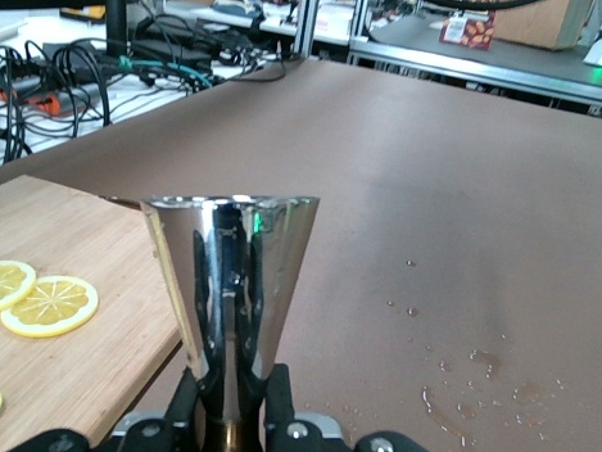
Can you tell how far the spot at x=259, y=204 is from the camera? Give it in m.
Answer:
It's about 0.114 m away.
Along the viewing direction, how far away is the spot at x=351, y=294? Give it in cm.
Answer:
Looks like 42.0 cm.
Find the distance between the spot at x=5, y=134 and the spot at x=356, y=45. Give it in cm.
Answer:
roughly 163.2 cm
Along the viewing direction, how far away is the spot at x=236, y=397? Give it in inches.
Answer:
I'd estimate 4.9 in.
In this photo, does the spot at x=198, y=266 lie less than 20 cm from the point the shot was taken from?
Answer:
Yes.
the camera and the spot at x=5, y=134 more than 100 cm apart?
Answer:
No.
